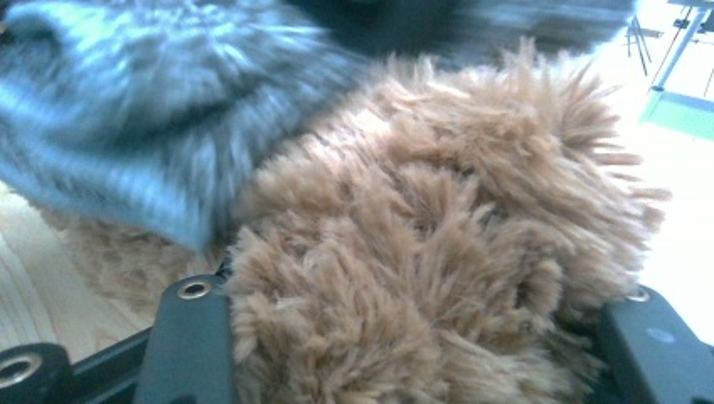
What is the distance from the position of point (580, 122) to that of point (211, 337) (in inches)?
3.14

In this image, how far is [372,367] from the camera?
62mm

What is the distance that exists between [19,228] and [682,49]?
193.6 centimetres

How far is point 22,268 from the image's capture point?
0.590 feet

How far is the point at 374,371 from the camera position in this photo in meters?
0.062

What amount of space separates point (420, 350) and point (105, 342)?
0.149 metres

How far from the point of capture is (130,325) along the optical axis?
0.518ft

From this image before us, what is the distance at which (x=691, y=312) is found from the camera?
189 mm

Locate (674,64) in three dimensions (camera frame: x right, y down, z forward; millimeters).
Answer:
(1235, -536, 1405)

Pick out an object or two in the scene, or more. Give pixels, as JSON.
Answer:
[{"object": "grey cloth", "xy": [127, 127]}]

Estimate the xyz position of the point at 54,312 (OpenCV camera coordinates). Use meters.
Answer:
(-0.134, 0.048, 0.161)

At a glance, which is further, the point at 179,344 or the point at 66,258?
the point at 66,258

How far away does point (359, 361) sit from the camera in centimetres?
6.2

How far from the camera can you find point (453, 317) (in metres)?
0.065

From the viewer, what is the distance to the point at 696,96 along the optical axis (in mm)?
1409
